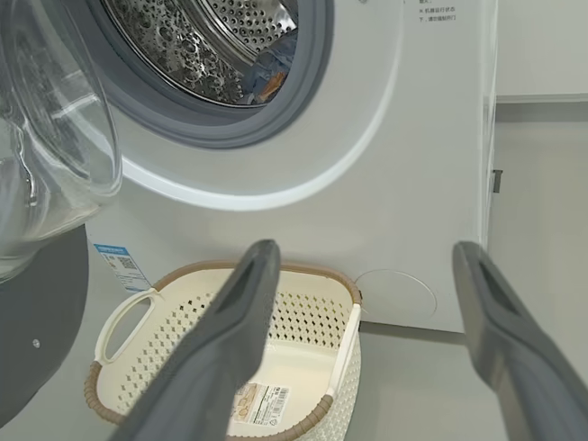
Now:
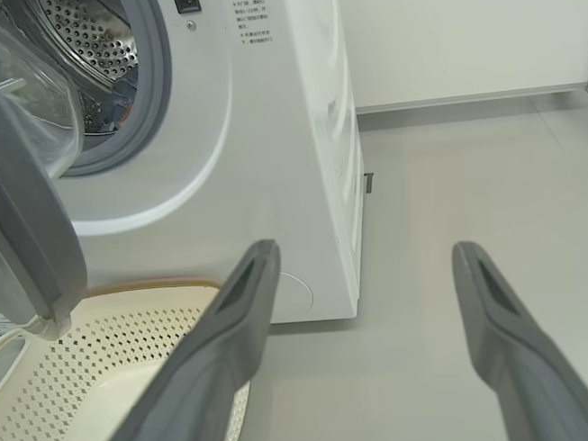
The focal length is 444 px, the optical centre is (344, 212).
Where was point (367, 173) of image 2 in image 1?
[496, 170]
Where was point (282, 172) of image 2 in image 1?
[433, 168]
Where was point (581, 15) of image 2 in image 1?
out of view
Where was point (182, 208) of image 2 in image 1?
[318, 193]
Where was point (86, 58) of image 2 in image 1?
[229, 25]
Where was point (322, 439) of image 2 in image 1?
out of view
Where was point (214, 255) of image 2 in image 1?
[341, 245]
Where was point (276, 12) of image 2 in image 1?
out of view
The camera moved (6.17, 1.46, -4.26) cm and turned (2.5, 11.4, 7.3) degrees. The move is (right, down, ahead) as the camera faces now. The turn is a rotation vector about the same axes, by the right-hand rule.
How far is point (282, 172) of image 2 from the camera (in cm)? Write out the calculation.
Match in image 1: (433, 168)
Lens distortion: small
Corrected for the turn = (433, 168) rotated by (-2.5, -11.4, -7.3) degrees = (339, 183)
Parallax in x = 339 - 282 = 57 px
Pixels from centre = 339 - 344 = -5 px
Depth = (focal length × move right - pixels from centre × move ahead) / parallax = (444 × 6.17 - (-5) × (-4.26)) / 57 = (2739.48 - 21.3) / 57 = 2718.18 / 57 = 47.7 cm
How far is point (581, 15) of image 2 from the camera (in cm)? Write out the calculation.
Match in image 1: out of view, so can't triangulate
Depth ≈ 94.0 cm
